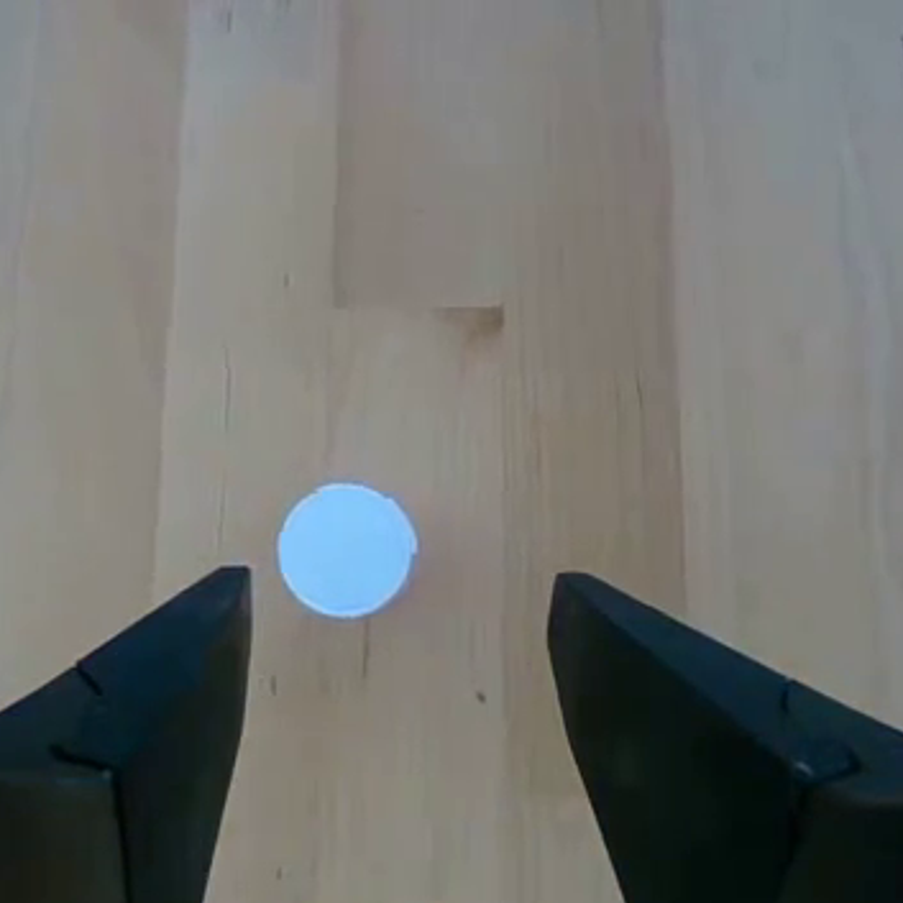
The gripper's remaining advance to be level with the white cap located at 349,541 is 52 millimeters.
